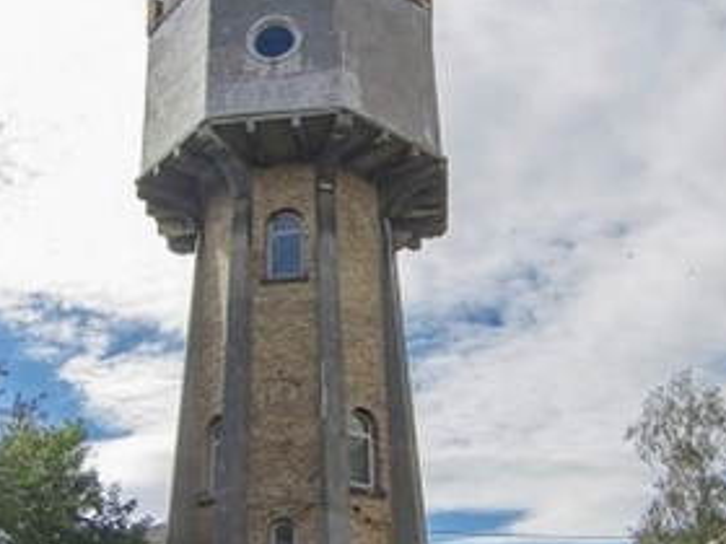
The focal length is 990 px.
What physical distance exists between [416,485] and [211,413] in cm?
483

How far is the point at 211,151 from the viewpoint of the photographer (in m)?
22.4

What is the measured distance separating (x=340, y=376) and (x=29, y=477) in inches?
261

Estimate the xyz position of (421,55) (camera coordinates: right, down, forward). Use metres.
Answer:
(1.39, -5.24, 24.75)

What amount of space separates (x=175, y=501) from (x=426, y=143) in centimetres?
1005

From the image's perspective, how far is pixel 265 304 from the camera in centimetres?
2165

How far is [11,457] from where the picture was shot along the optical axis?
19869mm

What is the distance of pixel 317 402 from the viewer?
809 inches

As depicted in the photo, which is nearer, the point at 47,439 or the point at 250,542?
the point at 250,542

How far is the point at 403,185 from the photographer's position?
24349mm

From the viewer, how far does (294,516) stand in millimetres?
19705

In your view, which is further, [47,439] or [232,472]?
[47,439]

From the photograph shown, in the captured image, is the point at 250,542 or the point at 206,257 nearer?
the point at 250,542

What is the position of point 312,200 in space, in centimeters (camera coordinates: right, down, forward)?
(-116, -159, 2261)

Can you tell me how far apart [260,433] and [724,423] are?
19.2 m

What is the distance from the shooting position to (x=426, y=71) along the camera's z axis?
24.7 metres

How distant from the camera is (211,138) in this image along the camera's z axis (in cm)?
2195

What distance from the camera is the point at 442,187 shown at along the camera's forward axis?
24970 mm

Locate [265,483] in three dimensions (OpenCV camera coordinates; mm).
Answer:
(-1995, 4323, 20021)

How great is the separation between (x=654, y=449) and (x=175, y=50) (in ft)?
67.9

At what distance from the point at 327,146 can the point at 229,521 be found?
8539 mm
